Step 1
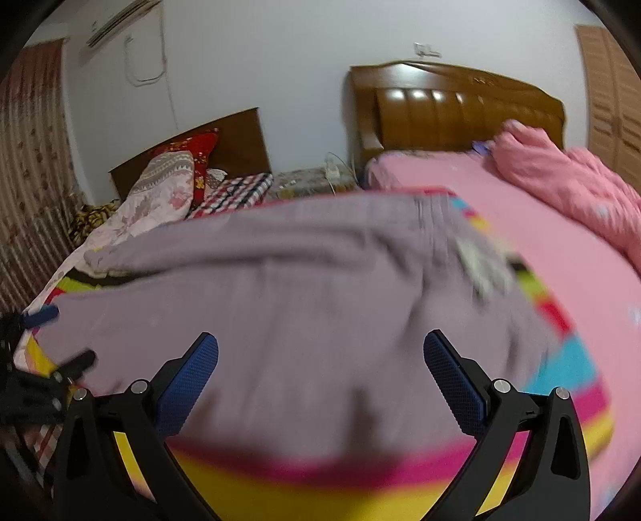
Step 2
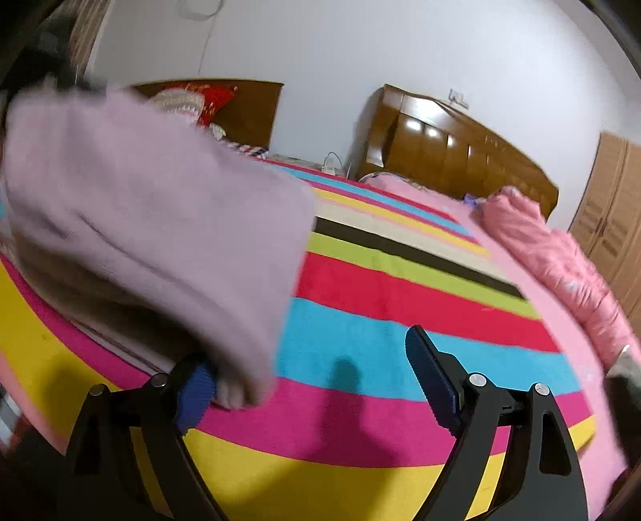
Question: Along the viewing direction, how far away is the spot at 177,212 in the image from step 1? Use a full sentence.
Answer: The spot at 177,212 in the image from step 1 is at a depth of 1.050m.

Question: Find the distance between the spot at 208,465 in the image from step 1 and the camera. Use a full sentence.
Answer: The spot at 208,465 in the image from step 1 has a depth from the camera of 0.134m.

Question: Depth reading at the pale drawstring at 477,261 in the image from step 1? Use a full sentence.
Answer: The depth at the pale drawstring at 477,261 in the image from step 1 is 0.267m.

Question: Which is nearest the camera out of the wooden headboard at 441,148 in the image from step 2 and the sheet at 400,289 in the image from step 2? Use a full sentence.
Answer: The wooden headboard at 441,148 in the image from step 2 and the sheet at 400,289 in the image from step 2 differ in depth, and the closer of them is the sheet.

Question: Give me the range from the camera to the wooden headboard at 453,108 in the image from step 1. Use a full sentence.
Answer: The wooden headboard at 453,108 in the image from step 1 has a depth from the camera of 1.156m.

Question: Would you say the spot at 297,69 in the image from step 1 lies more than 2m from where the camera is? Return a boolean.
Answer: False

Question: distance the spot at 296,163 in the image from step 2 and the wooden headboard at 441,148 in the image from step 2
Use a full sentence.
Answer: The vector from the spot at 296,163 in the image from step 2 to the wooden headboard at 441,148 in the image from step 2 has a length of 0.944m.

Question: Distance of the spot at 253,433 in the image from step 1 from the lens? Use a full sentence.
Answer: The camera is separated from the spot at 253,433 in the image from step 1 by 0.161m.

